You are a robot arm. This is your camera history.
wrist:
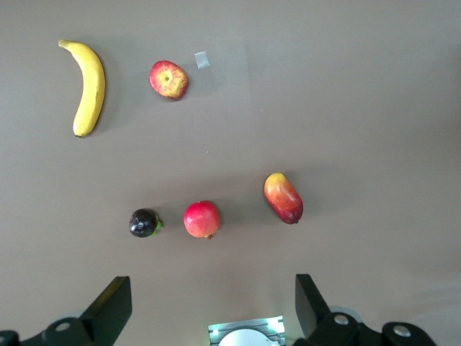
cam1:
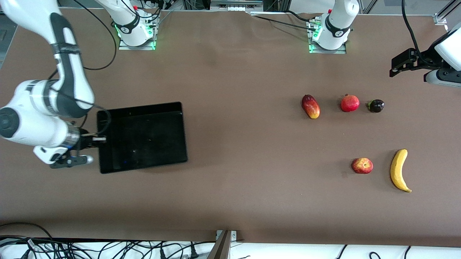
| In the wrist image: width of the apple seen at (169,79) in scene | 7 cm |
